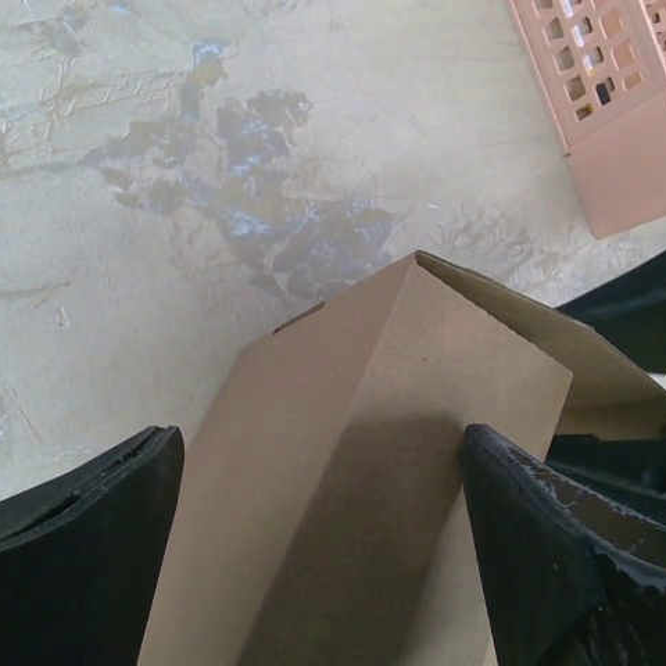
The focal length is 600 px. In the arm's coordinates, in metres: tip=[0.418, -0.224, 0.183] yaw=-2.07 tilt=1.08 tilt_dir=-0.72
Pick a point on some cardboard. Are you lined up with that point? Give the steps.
Cardboard: at (318, 569)
Spot straight below the gripper: (318, 439)
Offset right in the image ≈ -0.005 m
Offset up in the image ≈ -0.029 m
Image right, in the arm's axes = (cos(yaw), sin(yaw)) = (cos(-2.07), sin(-2.07)) = (-0.479, -0.878)
Image up, in the arm's axes = (-sin(yaw), cos(yaw)) = (0.878, -0.479)
Move = offset right * image right + offset up * image up = -0.005 * (-0.479, -0.878) + (-0.029) * (0.878, -0.479) = (-0.023, 0.018) m
Target = tip + move = (0.418, -0.224) + (-0.023, 0.018) = (0.395, -0.206) m
Length of the move = sqrt((-0.023)^2 + 0.018^2) = 0.029 m
Lined up (within 0.02 m)? 0.029 >= 0.02, so no
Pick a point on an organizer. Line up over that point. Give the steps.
Organizer: at (629, 56)
Spot straight below the gripper: (318, 439)
Offset right in the image ≈ 0.229 m
Offset up in the image ≈ 0.239 m
Image right, in the arm's axes = (cos(yaw), sin(yaw)) = (cos(-2.07), sin(-2.07)) = (-0.479, -0.878)
Image up, in the arm's axes = (-sin(yaw), cos(yaw)) = (0.878, -0.479)
Move = offset right * image right + offset up * image up = 0.229 * (-0.479, -0.878) + 0.239 * (0.878, -0.479) = (0.100, -0.316) m
Target = tip + move = (0.418, -0.224) + (0.100, -0.316) = (0.518, -0.540) m
Length of the move = sqrt(0.100^2 + (-0.316)^2) = 0.331 m
Lined up to begin with (within 0.02 m)? 0.331 >= 0.02, so no
